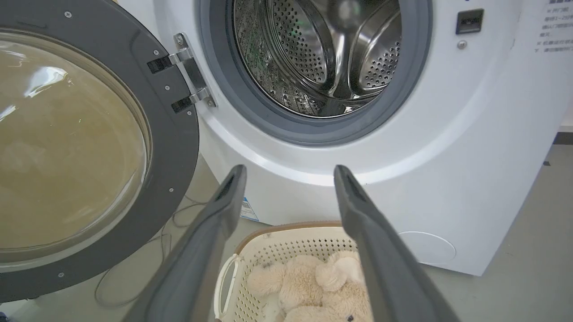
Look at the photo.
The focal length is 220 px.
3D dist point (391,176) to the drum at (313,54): 47.7 cm
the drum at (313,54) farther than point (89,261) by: 31.1 cm
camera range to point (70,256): 33.2 cm
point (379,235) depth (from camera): 7.4 cm
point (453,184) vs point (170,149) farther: point (170,149)
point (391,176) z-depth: 35.0 cm
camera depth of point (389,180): 35.5 cm
